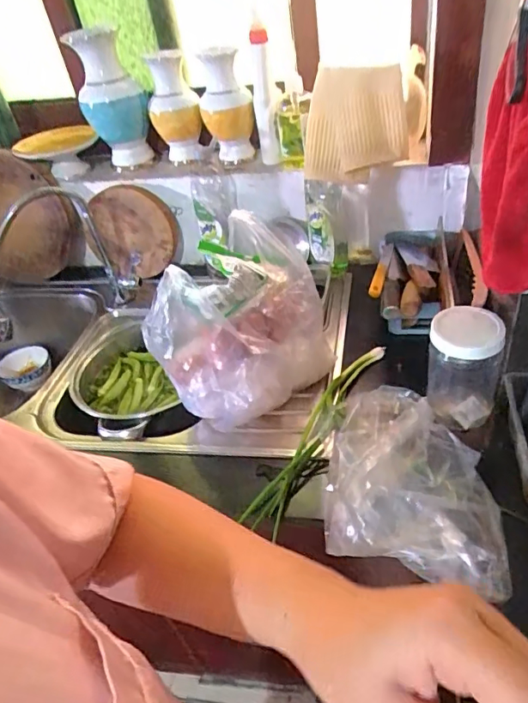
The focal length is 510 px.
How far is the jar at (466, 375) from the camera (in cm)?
67.9
